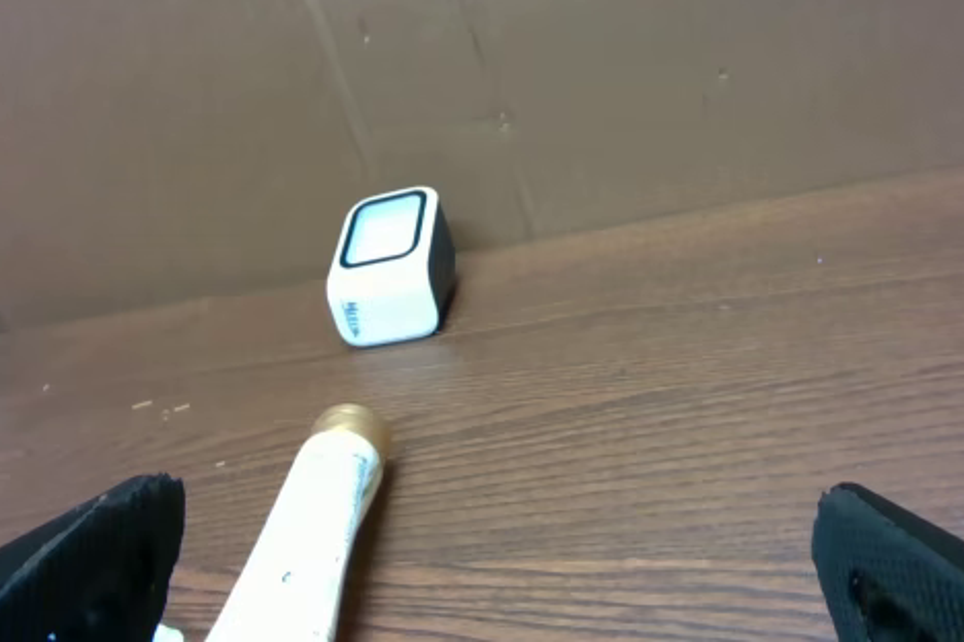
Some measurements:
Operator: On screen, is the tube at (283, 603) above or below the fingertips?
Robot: below
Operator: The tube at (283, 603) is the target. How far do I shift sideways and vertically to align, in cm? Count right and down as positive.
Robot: -9, +18
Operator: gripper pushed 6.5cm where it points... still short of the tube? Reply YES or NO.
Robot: YES
